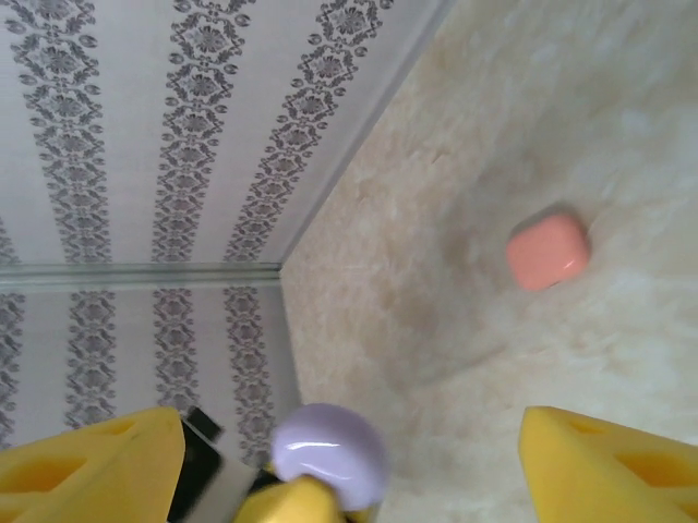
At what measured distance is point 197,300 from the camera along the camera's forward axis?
2.790ft

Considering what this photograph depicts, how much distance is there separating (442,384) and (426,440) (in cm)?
7.1

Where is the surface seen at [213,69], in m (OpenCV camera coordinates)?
(-0.148, -0.214, 0.462)

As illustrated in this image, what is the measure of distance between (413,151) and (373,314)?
20.5 centimetres

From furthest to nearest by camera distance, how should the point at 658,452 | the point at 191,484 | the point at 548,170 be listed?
1. the point at 548,170
2. the point at 191,484
3. the point at 658,452

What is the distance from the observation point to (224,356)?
0.82 m

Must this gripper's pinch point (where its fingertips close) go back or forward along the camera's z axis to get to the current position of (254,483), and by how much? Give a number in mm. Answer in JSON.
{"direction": "forward", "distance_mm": 135}

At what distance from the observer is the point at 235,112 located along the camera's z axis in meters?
0.52

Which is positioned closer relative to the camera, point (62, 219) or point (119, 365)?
point (62, 219)

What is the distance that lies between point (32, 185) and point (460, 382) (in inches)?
23.30

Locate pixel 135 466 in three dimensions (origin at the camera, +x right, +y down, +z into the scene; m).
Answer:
(-0.038, 0.036, 0.075)

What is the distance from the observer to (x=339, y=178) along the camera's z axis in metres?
0.64

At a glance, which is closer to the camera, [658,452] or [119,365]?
[658,452]

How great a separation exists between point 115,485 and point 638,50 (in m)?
0.33

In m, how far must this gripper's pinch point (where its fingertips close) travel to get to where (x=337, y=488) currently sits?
0.09

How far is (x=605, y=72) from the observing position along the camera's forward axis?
0.28m

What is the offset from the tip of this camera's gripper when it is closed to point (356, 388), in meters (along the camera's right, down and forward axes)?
(0.009, 0.133, 0.496)

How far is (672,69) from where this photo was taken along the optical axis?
0.797 ft

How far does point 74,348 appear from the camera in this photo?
724 millimetres

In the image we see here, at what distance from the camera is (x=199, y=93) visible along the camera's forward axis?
48.6 cm

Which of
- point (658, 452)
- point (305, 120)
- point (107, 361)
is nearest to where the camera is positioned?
point (658, 452)

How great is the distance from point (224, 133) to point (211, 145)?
0.091 ft

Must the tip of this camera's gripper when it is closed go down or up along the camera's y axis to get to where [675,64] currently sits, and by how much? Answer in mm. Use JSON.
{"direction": "up", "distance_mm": 150}

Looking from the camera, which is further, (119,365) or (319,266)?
(119,365)

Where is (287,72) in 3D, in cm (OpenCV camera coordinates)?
(-7.0, -22.0, 48.6)

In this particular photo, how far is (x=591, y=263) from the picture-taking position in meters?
0.29

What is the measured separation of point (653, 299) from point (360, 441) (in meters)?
0.20
